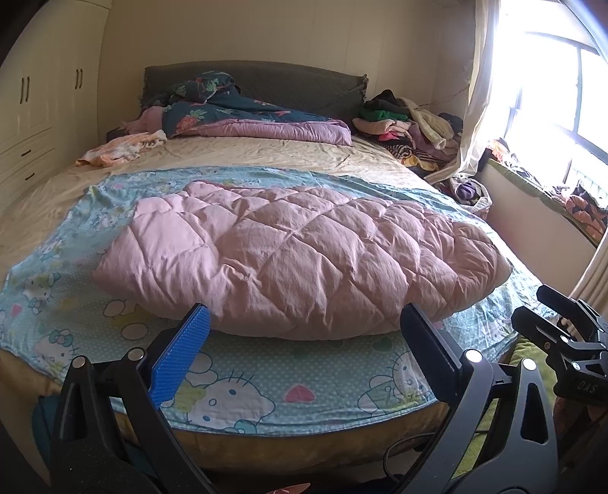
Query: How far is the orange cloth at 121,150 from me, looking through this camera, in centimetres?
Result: about 77.2 cm
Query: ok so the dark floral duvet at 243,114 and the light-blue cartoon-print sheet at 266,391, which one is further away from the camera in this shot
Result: the dark floral duvet
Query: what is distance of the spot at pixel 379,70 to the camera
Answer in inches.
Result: about 75.5 in
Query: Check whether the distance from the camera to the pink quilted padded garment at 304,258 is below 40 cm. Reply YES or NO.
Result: YES
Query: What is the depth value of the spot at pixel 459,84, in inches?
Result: about 61.5 in
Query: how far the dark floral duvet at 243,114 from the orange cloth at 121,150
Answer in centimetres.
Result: about 75.7 cm
